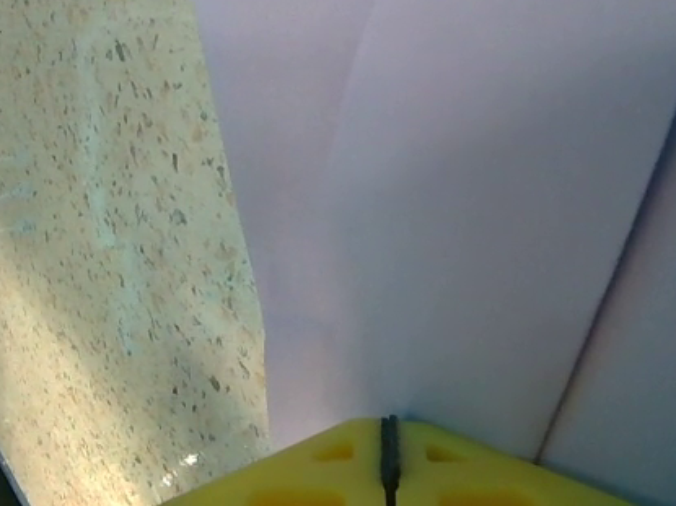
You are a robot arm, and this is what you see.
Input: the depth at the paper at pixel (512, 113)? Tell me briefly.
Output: Somewhere near 2.7 inches.
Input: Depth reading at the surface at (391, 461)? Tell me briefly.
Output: Maybe 3.0 inches.
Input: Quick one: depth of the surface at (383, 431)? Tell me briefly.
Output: About 3.3 inches from the camera.
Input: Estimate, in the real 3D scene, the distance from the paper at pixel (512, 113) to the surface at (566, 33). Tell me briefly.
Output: That's roughly 0.4 inches.
